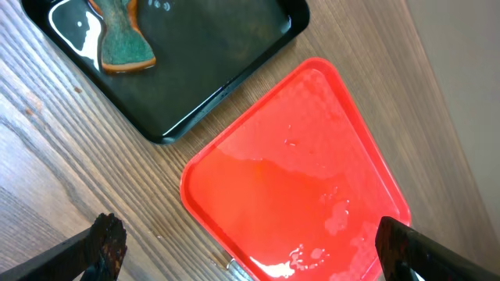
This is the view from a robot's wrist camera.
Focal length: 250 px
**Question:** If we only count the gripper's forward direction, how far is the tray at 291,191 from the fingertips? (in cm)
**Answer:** 24.5 cm along the approach axis.

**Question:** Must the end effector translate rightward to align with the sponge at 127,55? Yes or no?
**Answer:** no

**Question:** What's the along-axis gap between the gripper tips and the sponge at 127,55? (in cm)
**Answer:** 19.6 cm along the approach axis.

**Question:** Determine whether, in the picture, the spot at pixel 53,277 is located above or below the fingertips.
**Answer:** In the picture, the spot at pixel 53,277 is below the fingertips.

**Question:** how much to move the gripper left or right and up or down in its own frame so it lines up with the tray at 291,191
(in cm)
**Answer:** Move 6.2 cm to the right and 16.8 cm down.

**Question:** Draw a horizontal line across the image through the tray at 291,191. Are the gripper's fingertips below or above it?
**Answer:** In the image, the gripper's fingertips are below the tray at 291,191.

